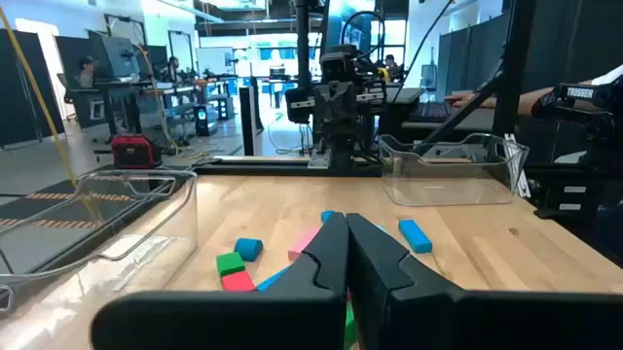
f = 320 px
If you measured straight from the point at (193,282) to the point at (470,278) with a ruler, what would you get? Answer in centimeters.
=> 34.1 centimeters.
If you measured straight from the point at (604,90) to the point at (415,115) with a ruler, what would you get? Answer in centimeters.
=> 52.9 centimeters.
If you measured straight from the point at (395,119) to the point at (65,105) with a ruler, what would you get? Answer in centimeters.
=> 466.5 centimeters.
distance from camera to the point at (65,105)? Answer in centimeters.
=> 407.2 centimeters.
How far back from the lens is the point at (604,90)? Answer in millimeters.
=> 685 millimeters.
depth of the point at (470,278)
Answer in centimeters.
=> 38.5 centimeters.
